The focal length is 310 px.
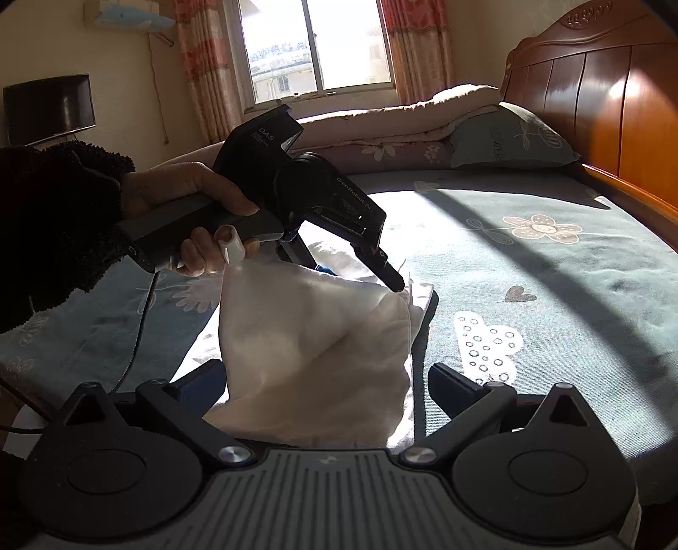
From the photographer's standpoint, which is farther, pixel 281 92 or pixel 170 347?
pixel 281 92

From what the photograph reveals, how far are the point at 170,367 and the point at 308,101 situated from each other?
9.494ft

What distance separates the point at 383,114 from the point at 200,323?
0.968 meters

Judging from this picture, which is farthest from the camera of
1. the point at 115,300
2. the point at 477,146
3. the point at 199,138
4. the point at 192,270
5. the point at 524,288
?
the point at 199,138

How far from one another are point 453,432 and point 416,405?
187mm

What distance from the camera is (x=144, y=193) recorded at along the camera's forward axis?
0.598ft

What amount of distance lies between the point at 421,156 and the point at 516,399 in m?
1.063

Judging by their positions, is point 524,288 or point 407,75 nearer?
point 524,288

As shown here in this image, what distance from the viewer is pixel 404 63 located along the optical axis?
6.996 ft

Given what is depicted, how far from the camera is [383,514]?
0.041 meters

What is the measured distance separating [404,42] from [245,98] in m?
1.643

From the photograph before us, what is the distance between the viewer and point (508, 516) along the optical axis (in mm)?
35

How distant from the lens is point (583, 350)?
22.5 centimetres

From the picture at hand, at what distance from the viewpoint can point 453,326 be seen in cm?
30.5

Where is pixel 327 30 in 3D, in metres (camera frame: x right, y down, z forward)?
(-0.013, -2.473, 2.242)

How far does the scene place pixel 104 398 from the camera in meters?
0.068

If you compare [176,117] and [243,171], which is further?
[176,117]

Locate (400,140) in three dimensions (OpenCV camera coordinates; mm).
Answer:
(254, -533, 1013)

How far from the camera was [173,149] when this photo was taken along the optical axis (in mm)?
2405

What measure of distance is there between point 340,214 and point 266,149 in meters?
0.071

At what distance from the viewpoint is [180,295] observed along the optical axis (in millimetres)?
450

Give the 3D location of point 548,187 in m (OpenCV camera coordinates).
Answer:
(0.596, -0.277, 0.668)

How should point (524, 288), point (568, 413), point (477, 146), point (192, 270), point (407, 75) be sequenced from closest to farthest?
1. point (568, 413)
2. point (192, 270)
3. point (524, 288)
4. point (477, 146)
5. point (407, 75)
